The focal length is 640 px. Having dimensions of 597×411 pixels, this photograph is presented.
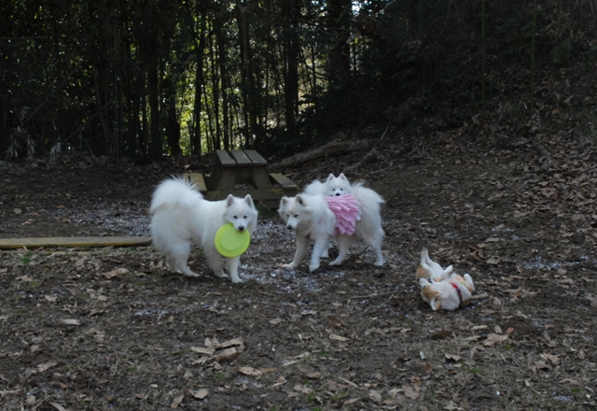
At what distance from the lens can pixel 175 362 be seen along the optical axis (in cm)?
345

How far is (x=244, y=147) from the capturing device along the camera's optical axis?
13.1m

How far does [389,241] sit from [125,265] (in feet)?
8.70

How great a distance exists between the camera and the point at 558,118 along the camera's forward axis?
387 inches

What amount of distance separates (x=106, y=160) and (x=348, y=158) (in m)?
4.22

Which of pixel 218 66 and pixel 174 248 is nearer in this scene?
pixel 174 248

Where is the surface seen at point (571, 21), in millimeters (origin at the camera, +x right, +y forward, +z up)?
(4545, 10703, 3069)

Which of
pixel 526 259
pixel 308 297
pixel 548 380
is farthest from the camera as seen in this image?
pixel 526 259

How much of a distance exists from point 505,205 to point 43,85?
303 inches

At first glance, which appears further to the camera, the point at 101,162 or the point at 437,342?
the point at 101,162

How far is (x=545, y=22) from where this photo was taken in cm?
1080

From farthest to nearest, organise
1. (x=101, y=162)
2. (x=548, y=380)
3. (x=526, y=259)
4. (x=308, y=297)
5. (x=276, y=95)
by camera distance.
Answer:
(x=276, y=95) > (x=101, y=162) > (x=526, y=259) > (x=308, y=297) > (x=548, y=380)

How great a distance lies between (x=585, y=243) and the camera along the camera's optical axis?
5801mm

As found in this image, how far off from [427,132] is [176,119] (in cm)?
514

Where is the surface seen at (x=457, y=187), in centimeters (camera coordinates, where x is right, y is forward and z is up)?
(207, 834, 24)

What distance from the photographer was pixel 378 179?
9.59 metres

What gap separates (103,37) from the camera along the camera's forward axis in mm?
10938

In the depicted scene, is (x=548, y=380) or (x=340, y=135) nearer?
(x=548, y=380)

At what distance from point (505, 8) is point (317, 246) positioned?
7.56m

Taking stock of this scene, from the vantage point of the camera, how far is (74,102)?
1115 cm

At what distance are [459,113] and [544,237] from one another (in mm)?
5337

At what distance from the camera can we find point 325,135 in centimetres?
1271

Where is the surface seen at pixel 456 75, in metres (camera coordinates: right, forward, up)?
(2.80, 11.36, 2.30)
